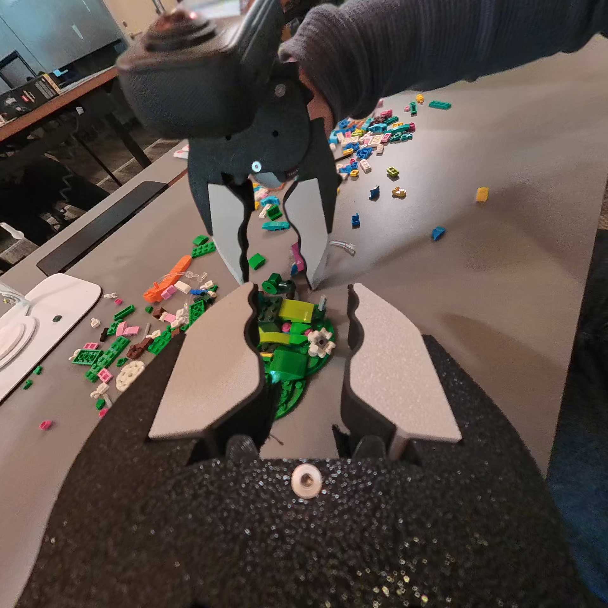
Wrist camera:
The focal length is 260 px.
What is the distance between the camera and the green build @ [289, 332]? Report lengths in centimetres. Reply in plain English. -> The depth of the green build @ [289, 332] is 19.9 cm.
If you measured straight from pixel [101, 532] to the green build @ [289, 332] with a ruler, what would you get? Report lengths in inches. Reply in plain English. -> Straight-line distance, pixel [101, 532] to the green build @ [289, 332]: 6.2 in.
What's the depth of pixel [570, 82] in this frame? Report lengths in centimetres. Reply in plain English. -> Pixel [570, 82] appears at a camera distance of 30.4 cm.
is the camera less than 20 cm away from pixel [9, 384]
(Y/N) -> N
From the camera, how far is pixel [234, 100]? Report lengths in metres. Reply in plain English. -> Measured from the camera, pixel [234, 100] is 0.084 m away.
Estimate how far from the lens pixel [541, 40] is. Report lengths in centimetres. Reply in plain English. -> The depth of pixel [541, 40] is 18.2 cm.
